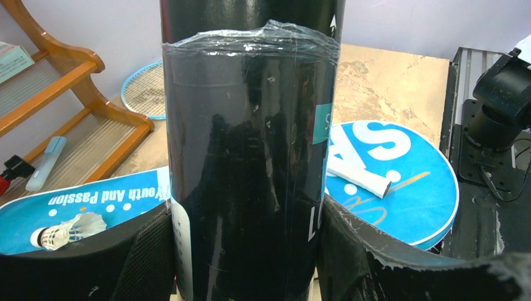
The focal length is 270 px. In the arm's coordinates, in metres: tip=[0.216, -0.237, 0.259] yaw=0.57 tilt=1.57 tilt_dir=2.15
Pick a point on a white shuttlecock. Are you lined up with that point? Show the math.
White shuttlecock: at (50, 237)
Spot straight below the gripper: (255, 198)
Error right in the image ≈ -0.298 m
Error up in the image ≈ 0.069 m, ignoring height (the point only appears below the landing spot because of the viewpoint)
Image right, in the arm's axes = (cos(yaw), sin(yaw)) = (cos(0.57), sin(0.57)) = (0.842, 0.540)
Image up, in the arm's axes = (-sin(yaw), cos(yaw)) = (-0.540, 0.842)
Move = error right · image right + error up · image up = -0.298 · (0.842, 0.540) + 0.069 · (-0.540, 0.842) = (-0.288, -0.103) m
New position = tip + move = (0.216, -0.237) + (-0.288, -0.103) = (-0.072, -0.340) m
Distance to move = √((-0.288)² + (-0.103)²) = 0.306 m
Lined up (within 0.02 m)? 0.306 ≥ 0.02, so no
